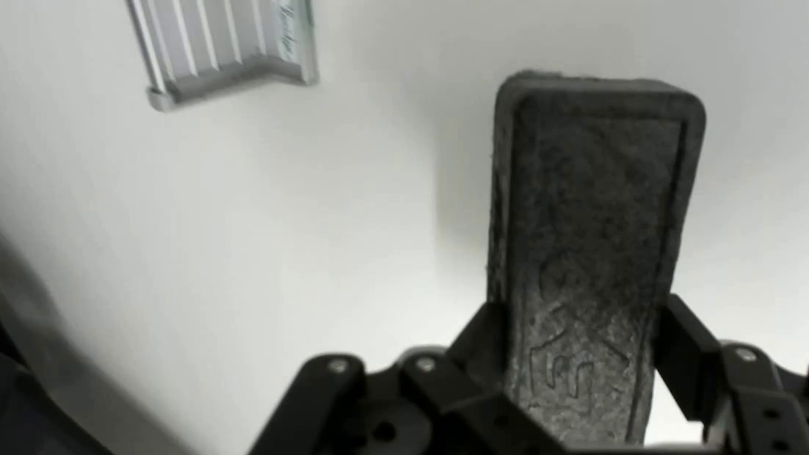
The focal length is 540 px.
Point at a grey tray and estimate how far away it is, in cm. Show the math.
Position in the image: (220, 45)
Edges: (143, 55), (313, 42)
Apparent size = √((313 − 143)² + (55 − 42)²) = 170 px
Physical size ≈ 7.3 cm
Depth = focal length × physical size ÷ apparent size = 540 × 7.3 ÷ 170 = 23.2 cm
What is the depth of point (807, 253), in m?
0.19
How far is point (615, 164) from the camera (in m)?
0.14
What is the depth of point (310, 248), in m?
0.36
